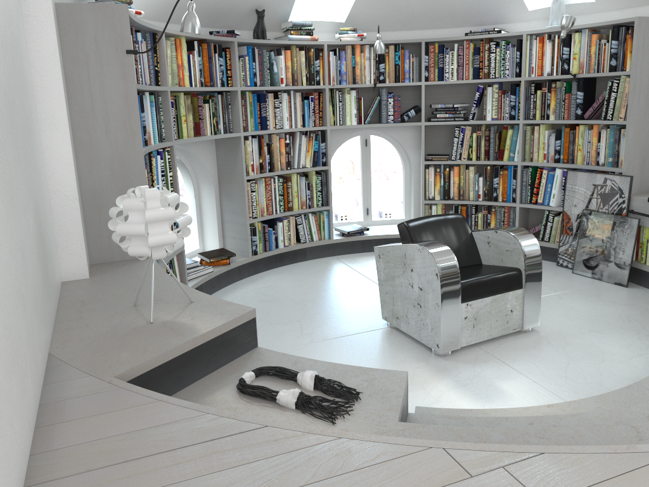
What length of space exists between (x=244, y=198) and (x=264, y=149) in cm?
50

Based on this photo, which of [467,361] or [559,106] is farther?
[559,106]

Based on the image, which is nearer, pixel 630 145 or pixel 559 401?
pixel 559 401

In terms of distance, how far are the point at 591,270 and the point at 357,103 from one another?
2.58 meters

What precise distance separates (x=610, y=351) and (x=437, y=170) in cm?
260

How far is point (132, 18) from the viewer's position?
10.6 feet

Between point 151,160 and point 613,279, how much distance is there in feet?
12.0

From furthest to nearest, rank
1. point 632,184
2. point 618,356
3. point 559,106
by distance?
point 559,106 > point 632,184 > point 618,356

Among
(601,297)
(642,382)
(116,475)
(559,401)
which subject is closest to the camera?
(116,475)

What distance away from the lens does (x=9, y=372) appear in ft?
4.26

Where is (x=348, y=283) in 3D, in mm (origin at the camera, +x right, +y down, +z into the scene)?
(207, 485, 4772)

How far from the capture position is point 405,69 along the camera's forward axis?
5369 millimetres

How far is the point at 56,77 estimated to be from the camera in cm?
263

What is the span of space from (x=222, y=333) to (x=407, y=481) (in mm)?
1120

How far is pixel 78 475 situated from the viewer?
4.34 ft

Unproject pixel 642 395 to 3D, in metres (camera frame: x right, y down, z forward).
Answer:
(1.44, 0.77, 2.55)

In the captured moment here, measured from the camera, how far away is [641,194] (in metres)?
4.54

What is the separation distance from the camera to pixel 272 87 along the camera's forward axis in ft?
16.3

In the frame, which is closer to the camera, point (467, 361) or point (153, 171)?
point (467, 361)

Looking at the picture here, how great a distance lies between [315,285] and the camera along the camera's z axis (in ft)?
15.7

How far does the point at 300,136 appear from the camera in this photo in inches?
207

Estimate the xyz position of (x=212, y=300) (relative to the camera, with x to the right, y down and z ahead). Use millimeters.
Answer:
(-492, 325, 2459)

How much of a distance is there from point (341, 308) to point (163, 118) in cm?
189
